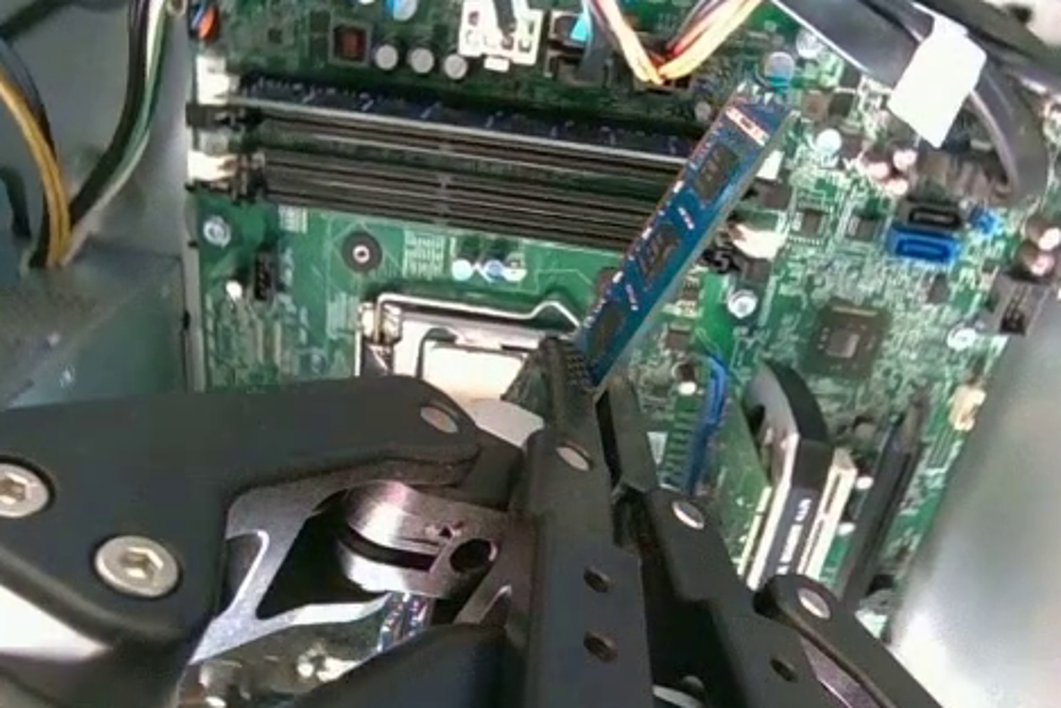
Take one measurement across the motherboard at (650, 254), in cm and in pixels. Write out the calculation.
Physical span ≈ 24.1 cm
Edges: (195, 92), (989, 375)
Span in the image = sqrt((989 - 195)^2 + (375 - 92)^2) = 843 px
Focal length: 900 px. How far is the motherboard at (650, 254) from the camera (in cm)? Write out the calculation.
Depth = focal length * physical span / span in the image = 900 * 24.1 / 843 = 25.7 cm
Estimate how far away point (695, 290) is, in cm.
26.5
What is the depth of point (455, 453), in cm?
11.5
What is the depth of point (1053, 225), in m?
0.24
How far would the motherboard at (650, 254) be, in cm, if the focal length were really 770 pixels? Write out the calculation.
Depth = focal length * physical span / span in the image = 770 * 24.1 / 843 = 22.0 cm
